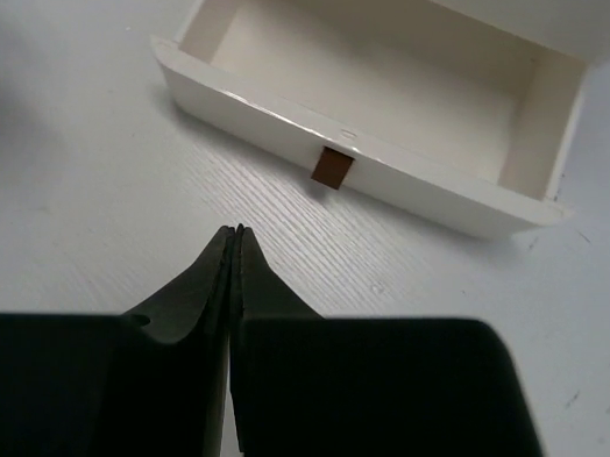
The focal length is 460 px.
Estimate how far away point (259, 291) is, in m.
0.09
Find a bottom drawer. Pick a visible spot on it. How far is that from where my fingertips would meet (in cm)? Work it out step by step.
Where the fingertips would meet: pixel (235, 238), depth ≈ 14.9 cm
Bottom drawer: pixel (299, 52), depth ≈ 35.5 cm
Ahead = object depth − fingertip depth = 35.5 − 14.9 = 20.6 cm
Right of the fingertips ≈ 4.1 cm
Down from the fingertips ≈ -12.1 cm
Total distance = √(ahead² + right² + down²) = √(20.6² + 4.1² + (-12.1)²) = 24.2 cm
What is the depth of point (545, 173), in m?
0.28
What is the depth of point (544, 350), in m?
0.31
